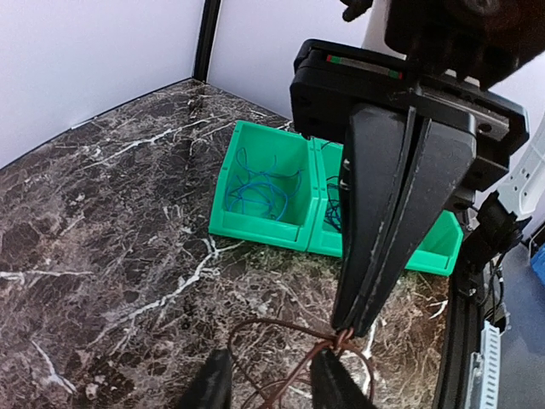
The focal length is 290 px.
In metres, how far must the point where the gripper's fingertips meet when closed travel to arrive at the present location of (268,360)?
0.206

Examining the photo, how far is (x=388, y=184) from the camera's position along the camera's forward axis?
8.9cm

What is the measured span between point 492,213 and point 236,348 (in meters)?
0.423

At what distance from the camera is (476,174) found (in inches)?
4.22

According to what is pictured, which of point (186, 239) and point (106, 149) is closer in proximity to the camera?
point (186, 239)

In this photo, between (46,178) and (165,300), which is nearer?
(165,300)

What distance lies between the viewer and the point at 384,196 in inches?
3.50

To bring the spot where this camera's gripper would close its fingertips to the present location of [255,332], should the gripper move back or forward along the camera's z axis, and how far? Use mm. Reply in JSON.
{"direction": "forward", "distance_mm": 198}

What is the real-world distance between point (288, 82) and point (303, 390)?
2.112ft

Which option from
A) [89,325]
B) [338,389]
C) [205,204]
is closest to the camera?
[338,389]

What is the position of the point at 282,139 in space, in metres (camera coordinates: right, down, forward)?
(0.025, -0.101, 0.435)

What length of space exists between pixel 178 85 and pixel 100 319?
1.880 ft

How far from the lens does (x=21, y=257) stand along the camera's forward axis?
0.871ft

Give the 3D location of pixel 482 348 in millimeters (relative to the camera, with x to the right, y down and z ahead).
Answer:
(326, 215, 318)

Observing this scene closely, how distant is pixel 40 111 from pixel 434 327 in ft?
2.383

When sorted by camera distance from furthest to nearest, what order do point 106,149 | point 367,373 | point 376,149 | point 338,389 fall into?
point 106,149 > point 367,373 > point 376,149 > point 338,389

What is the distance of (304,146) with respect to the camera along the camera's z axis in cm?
43.8

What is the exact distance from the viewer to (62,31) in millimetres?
352

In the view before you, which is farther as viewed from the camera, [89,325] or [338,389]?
[89,325]

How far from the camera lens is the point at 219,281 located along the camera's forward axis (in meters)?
0.324

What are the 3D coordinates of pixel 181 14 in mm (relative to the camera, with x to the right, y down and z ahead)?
(-200, -459, 577)

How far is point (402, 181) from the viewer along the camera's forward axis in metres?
0.087

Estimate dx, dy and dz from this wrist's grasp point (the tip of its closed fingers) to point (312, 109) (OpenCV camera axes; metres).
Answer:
(0.016, -0.092, 0.019)

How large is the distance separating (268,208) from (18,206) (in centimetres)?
37.1

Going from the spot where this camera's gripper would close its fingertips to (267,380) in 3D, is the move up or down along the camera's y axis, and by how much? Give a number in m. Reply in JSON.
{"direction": "down", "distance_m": 0.119}

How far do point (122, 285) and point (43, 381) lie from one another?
139mm

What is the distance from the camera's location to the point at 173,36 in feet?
1.963
